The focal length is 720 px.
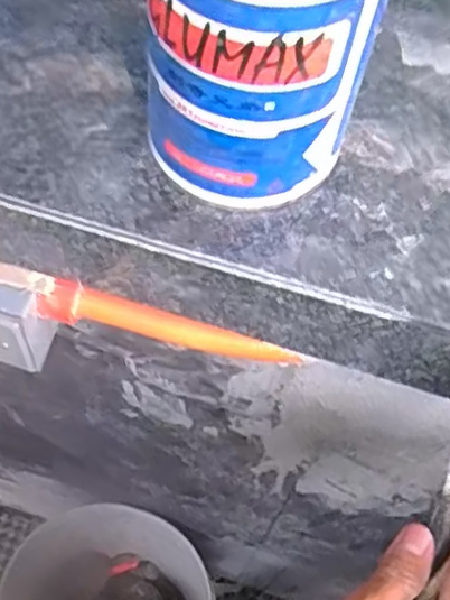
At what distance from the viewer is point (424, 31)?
1.478ft

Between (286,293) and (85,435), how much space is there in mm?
465

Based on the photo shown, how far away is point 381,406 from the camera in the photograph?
19.21 inches

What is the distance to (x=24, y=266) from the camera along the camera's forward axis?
1.405 ft

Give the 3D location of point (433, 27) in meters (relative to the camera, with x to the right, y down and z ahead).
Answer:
(0.114, -0.147, 0.452)

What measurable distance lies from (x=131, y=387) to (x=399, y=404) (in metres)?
0.230

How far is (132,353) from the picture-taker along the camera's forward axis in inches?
21.68

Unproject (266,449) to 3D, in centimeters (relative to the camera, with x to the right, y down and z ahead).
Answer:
(3.8, 13.4, 63.8)

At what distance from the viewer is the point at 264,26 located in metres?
0.292

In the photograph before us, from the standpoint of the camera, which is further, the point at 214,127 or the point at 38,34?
the point at 38,34

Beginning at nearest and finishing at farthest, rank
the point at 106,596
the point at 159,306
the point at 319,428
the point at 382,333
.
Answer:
the point at 382,333
the point at 159,306
the point at 319,428
the point at 106,596

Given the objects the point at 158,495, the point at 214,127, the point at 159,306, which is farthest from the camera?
the point at 158,495

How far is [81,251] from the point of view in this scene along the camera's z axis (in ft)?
1.297

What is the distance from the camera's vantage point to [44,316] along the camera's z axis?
0.448 metres

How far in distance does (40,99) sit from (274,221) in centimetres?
14.5

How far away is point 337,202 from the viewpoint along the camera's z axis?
0.388m

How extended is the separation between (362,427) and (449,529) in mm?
172

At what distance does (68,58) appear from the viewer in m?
0.424

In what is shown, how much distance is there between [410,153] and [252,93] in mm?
125

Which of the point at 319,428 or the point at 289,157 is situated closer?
the point at 289,157

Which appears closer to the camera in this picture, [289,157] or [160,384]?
[289,157]

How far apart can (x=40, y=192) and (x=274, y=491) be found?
18.14 inches

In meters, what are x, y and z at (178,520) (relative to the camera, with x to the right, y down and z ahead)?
(-0.065, 0.316, 0.993)
